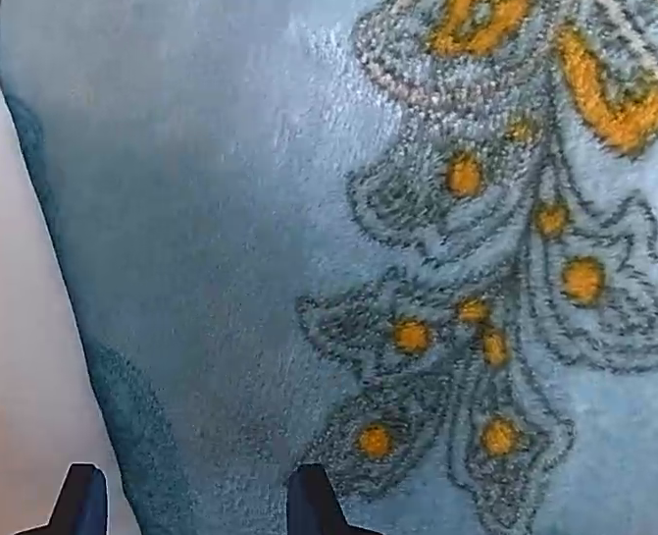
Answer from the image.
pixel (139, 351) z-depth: 16.2 cm.
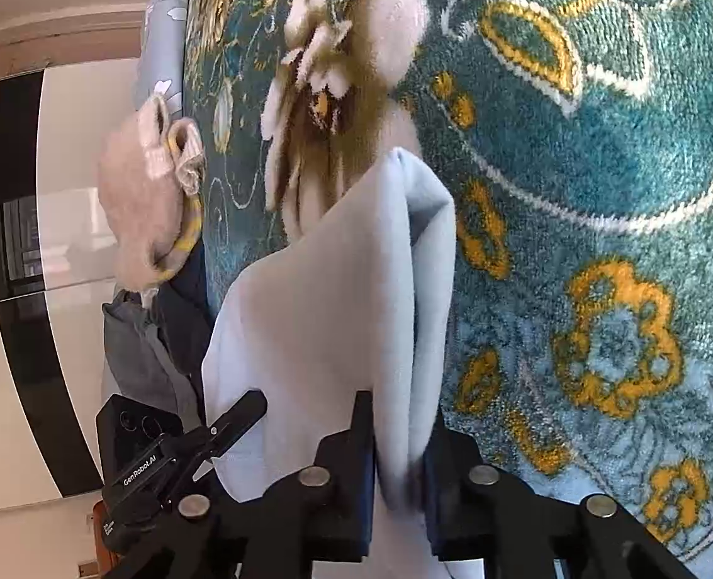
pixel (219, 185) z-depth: 34.9 cm.
